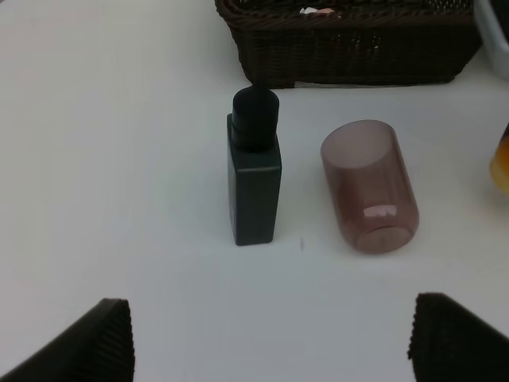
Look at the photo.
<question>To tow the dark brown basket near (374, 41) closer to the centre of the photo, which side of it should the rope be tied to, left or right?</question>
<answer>left</answer>
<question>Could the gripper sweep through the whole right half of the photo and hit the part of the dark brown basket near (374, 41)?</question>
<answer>yes</answer>
